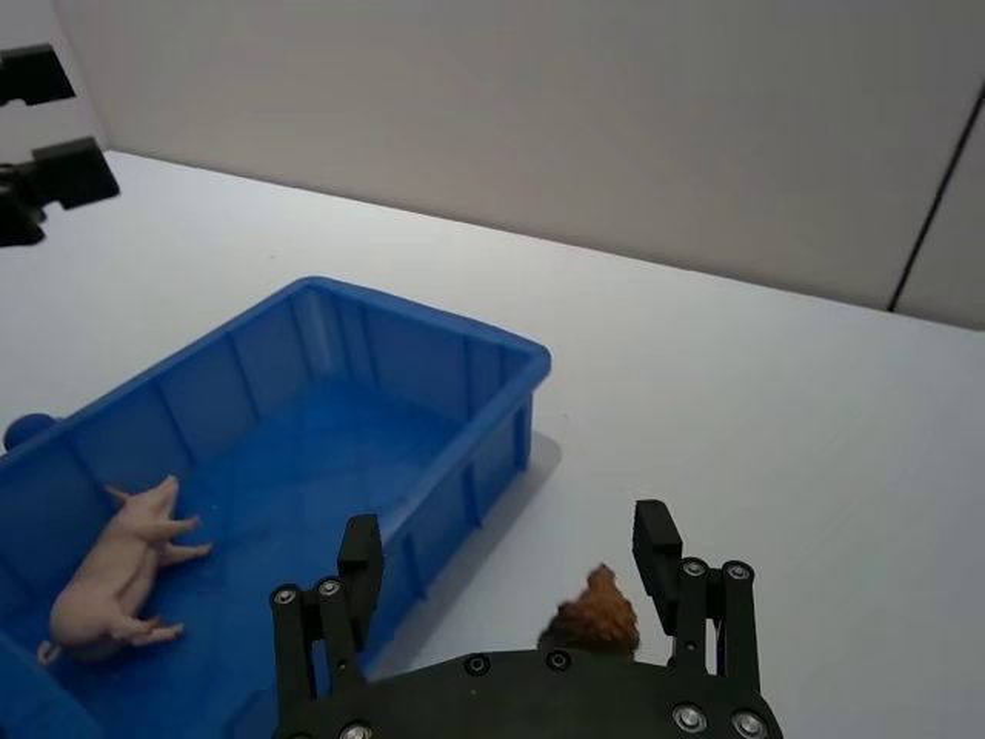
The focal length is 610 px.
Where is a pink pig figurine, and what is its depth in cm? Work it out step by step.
Position in the image: (116, 561)
Edges: (103, 659), (164, 481)
Apparent size = sqrt((164 - 103)^2 + (659 - 481)^2) = 188 px
Real size ≈ 8.8 cm
Distance from the camera = focal length * real size / apparent size = 610 * 8.8 / 188 = 28.6 cm
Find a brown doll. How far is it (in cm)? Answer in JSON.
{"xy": [594, 616], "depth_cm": 20.0}
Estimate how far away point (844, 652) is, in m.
0.257
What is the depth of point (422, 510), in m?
0.242
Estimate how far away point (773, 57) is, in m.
0.419
